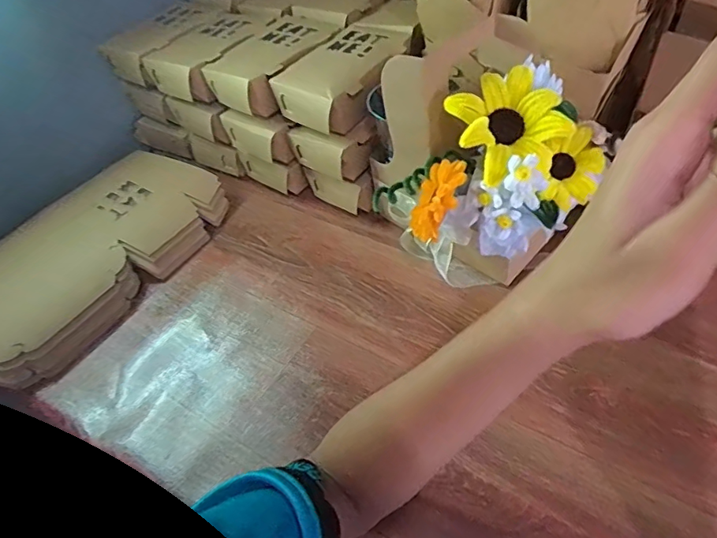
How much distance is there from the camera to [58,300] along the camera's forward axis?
54.1 centimetres

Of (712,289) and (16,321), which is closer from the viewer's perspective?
(712,289)

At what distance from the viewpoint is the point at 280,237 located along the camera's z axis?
617 mm

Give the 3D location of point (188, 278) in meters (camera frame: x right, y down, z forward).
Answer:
(-0.194, 0.011, 0.605)

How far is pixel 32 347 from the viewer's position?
1.728ft

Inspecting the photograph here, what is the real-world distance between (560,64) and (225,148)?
1.373 ft

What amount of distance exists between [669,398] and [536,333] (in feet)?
0.909

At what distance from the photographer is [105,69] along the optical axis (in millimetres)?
688

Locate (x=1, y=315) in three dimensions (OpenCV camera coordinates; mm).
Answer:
(-340, 44, 519)

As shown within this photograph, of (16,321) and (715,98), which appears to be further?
(16,321)

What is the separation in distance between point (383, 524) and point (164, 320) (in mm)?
320

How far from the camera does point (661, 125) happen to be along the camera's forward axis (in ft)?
0.547

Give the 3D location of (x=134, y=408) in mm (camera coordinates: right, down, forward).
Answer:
(-210, 131, 502)

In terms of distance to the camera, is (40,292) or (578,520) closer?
(578,520)

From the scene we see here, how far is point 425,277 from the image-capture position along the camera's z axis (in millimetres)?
546

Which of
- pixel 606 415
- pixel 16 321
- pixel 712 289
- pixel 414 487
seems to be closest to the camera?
pixel 414 487

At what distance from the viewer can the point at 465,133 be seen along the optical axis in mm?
403

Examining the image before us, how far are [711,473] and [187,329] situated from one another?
0.489 metres

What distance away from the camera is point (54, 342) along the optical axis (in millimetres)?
536

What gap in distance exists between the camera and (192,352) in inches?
21.01

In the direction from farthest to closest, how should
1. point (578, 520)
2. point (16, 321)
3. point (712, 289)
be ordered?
point (16, 321), point (712, 289), point (578, 520)

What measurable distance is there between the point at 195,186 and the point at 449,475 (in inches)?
17.77

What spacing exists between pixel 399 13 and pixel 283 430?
53.9cm
